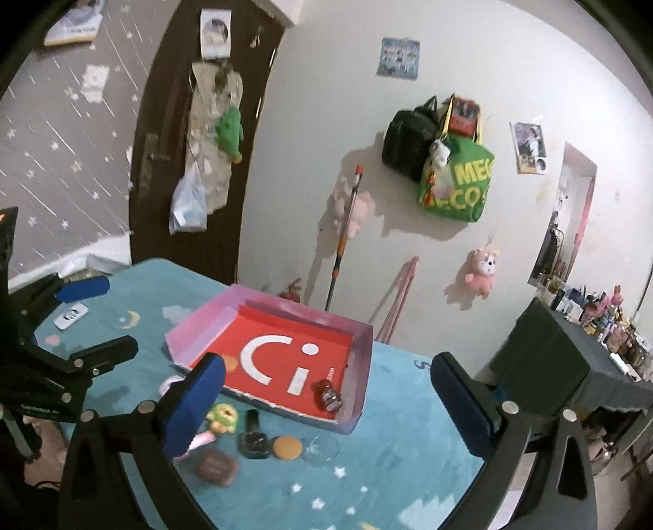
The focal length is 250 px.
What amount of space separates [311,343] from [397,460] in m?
0.286

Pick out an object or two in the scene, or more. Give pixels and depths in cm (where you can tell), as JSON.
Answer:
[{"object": "dark cabinet", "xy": [562, 358]}, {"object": "orange disc", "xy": [287, 448], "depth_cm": 27.3}, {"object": "clear glass lid", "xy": [323, 446]}]

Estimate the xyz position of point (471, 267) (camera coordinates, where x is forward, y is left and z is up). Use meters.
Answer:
(1.168, -0.765, 0.083)

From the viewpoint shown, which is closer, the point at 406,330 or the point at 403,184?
the point at 403,184

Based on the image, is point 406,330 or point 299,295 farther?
point 299,295

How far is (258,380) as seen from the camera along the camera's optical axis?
38.4 centimetres

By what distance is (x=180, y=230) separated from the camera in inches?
37.30

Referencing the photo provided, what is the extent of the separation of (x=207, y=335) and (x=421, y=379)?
43.7 cm

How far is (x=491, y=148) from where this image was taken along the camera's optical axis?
91.6 centimetres

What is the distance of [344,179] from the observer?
122.1 cm

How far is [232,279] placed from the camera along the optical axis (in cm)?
161.9

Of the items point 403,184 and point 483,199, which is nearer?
point 483,199

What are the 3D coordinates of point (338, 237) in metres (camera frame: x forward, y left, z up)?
(1.348, -0.060, 0.245)

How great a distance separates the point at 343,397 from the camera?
0.392 metres

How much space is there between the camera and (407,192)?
3.766ft

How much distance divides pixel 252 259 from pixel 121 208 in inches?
39.03

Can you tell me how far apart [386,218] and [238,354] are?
1034mm

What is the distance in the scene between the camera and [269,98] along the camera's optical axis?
3.779 ft
